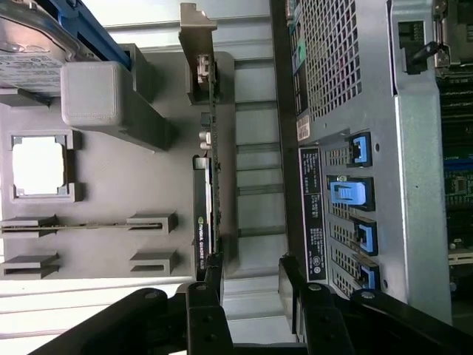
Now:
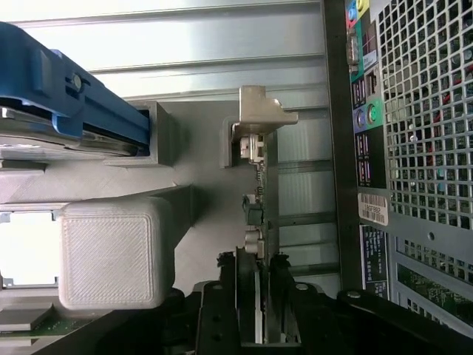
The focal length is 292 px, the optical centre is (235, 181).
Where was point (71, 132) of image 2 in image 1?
[70, 31]
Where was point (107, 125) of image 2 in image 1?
[95, 42]
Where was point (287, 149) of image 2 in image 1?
[243, 91]
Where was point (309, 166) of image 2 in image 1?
[260, 105]
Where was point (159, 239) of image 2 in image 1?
[120, 81]
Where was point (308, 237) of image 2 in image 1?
[260, 162]
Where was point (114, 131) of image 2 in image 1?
[100, 49]
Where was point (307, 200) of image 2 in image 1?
[259, 132]
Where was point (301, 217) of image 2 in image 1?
[254, 146]
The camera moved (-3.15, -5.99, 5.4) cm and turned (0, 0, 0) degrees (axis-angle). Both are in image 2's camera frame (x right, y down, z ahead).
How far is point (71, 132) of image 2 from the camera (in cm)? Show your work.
In image 1: (70, 31)
Lens distortion: small
With the camera's turn undone = (70, 31) rotated by (0, 0, 0) degrees = (70, 31)
Shift in y = 31 − 132 = -101 px
Pixels from centre = 31 − 181 = -150 px
Depth = (focal length × move down − pixels from centre × move ahead) / shift = (292 × (-5.99) − (-150) × 5.4) / (-101) = (-1749.08 − (-810)) / (-101) = -939.08 / (-101) = 9.3 cm
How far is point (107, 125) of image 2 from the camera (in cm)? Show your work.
In image 1: (95, 42)
Lens distortion: small
With the camera's turn undone = (95, 42) rotated by (0, 0, 0) degrees = (95, 42)
Shift in y = 42 − 125 = -83 px
Pixels from centre = 42 − 181 = -139 px
Depth = (focal length × move down − pixels from centre × move ahead) / shift = (292 × (-5.99) − (-139) × 5.4) / (-83) = (-1749.08 − (-750.6)) / (-83) = -998.48 / (-83) = 12.0 cm
